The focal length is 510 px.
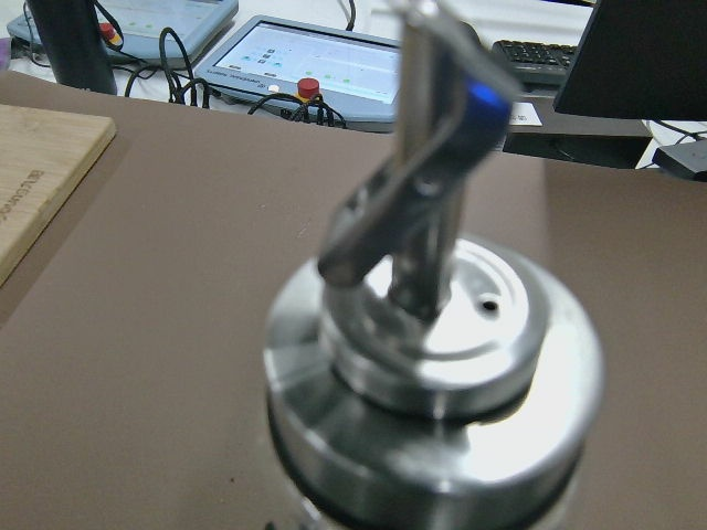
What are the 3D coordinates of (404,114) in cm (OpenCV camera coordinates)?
(1.1, -3.2, 10.9)

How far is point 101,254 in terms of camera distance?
1.243 ft

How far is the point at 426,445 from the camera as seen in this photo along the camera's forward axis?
129 millimetres

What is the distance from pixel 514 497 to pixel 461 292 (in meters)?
0.05

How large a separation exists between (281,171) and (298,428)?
1.139ft

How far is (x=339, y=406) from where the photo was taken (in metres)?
0.14

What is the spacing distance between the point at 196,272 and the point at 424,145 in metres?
0.30

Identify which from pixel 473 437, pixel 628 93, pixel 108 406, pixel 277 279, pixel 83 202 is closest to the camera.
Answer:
pixel 473 437

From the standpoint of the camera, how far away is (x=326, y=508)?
0.14 meters

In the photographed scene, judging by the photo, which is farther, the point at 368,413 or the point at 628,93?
the point at 628,93

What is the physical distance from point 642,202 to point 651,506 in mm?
274

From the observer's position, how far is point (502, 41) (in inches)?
33.15

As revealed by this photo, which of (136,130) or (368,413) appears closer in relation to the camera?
(368,413)

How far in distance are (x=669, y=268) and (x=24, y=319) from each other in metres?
0.47

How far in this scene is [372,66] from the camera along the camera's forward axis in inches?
28.98

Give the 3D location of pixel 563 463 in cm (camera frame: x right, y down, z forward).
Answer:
(5.4, 5.1, 13.1)

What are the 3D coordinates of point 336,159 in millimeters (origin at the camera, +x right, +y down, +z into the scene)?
(-17, -96, 471)

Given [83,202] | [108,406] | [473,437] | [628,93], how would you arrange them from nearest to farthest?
1. [473,437]
2. [108,406]
3. [83,202]
4. [628,93]

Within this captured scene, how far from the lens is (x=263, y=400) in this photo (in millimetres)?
313

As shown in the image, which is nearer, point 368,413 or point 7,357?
point 368,413

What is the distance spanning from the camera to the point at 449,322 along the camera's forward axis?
0.449ft

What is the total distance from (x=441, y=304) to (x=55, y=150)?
0.41m

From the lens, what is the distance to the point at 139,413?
300 millimetres
